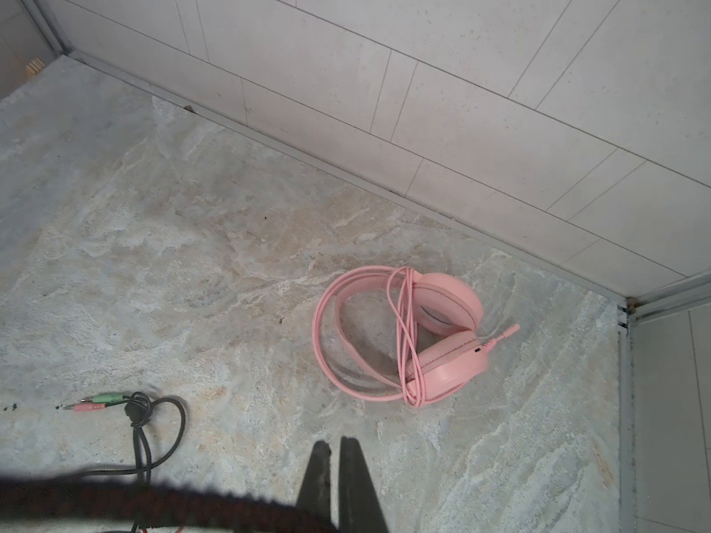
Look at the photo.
depth check: the pink headset at (446, 323) beyond the spot at pixel (39, 23)? Answer yes or no. no
depth from camera for the spot at pixel (239, 57) around 49.2 centimeters
In this picture, how far from the camera is the spot at pixel (562, 217)? around 51.2 centimeters
Checking: how far is the spot at pixel (456, 60) from my camera right now? around 39.6 centimeters
